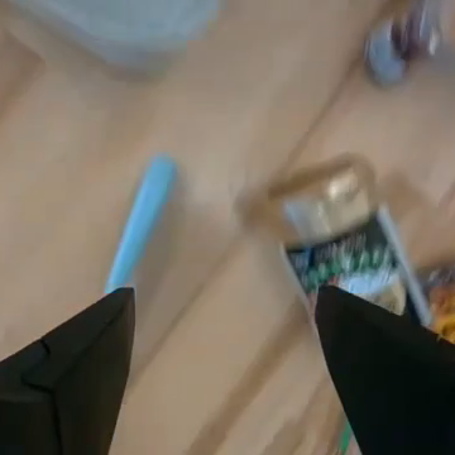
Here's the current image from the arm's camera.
Prompt: What lateral offset do the fingertips have to make up to be aligned with the blue stick @ (139, 220)? I need it in centimeters. A rough figure will do. Tell me briefly.
Response: It's 4 cm to the left.

Prompt: Would the gripper still be short of the blue stick @ (139, 220) after advancing 7 cm in the direction it points? Yes or no?
Response: Yes.

